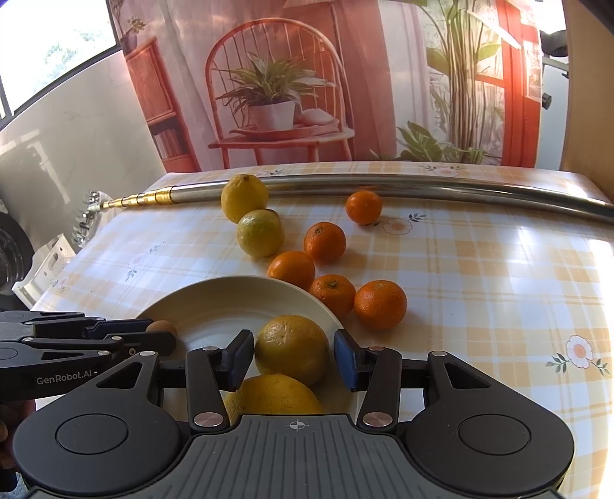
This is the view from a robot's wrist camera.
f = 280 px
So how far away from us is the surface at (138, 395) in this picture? The depth is 6.1 cm.
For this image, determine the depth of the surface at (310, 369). I'd say 13.1 cm.
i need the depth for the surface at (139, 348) Its depth is about 16.7 cm.
